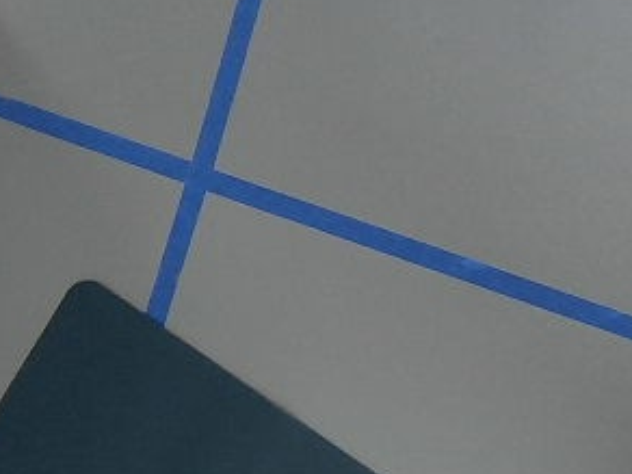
So how far away from us is point (208, 176) in this picture? (Unit: inches) Just the number.
18.0

Depth to point (169, 211), please. (Unit: inches) Just the number.
18.2

Where along the depth axis is point (375, 141), counting from the camera? (Unit: inches) Just the number.
17.4

Point (239, 198) is how far from the camera? (Unit: inches) Just the number.
17.9

Kindly provide the distance between point (369, 386) and point (243, 457). (Unit: inches) Just the number.
2.6

